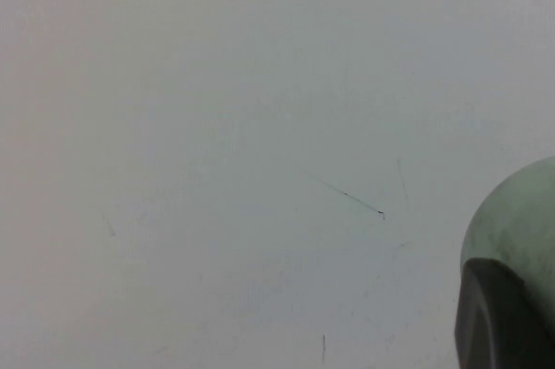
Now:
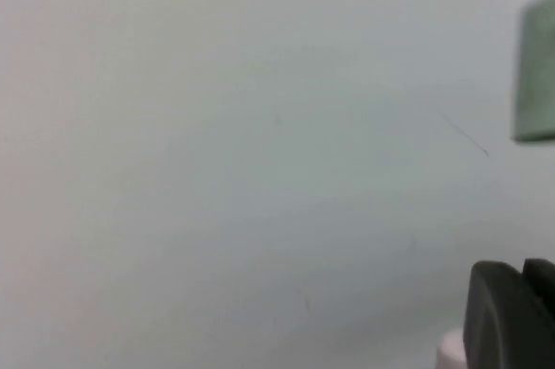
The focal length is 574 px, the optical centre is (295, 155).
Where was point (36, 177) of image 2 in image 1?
out of view
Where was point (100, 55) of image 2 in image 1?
out of view
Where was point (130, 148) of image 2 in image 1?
out of view
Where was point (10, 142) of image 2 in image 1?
out of view
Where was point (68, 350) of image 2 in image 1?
out of view
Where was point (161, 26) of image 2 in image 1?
out of view
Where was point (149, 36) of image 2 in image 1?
out of view
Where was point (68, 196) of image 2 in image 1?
out of view
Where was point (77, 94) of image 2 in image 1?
out of view
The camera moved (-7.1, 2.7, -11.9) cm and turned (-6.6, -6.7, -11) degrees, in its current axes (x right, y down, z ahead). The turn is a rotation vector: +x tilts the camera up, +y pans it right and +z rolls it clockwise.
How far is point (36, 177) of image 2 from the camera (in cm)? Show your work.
Same point in image 1: out of view, so can't triangulate
Depth ~ 55.6 cm
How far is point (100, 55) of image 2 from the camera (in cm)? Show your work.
Same point in image 1: out of view, so can't triangulate
Depth ~ 55.5 cm
